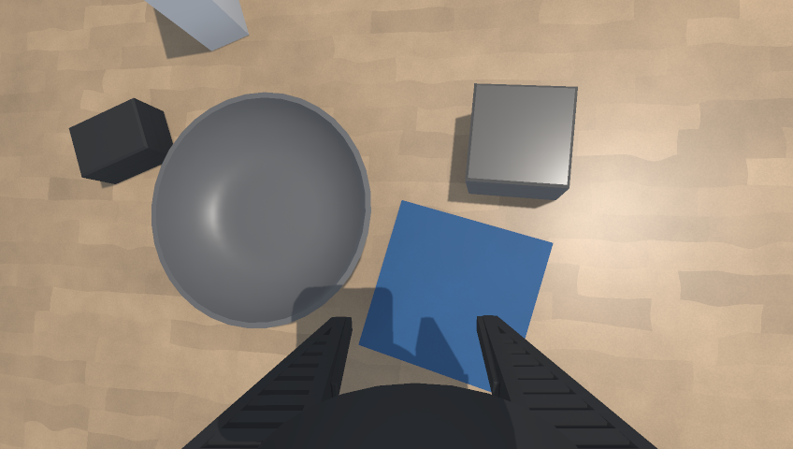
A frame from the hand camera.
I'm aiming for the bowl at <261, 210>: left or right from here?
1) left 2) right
1)
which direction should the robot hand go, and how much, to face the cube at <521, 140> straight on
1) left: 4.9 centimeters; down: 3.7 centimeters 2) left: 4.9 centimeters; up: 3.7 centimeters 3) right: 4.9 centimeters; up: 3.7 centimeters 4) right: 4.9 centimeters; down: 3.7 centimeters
3)
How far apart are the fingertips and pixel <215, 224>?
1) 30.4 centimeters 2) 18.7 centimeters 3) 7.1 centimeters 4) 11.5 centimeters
2)
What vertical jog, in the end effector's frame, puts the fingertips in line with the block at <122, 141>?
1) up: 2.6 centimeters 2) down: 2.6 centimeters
1)
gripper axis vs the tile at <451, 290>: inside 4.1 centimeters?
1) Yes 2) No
2)
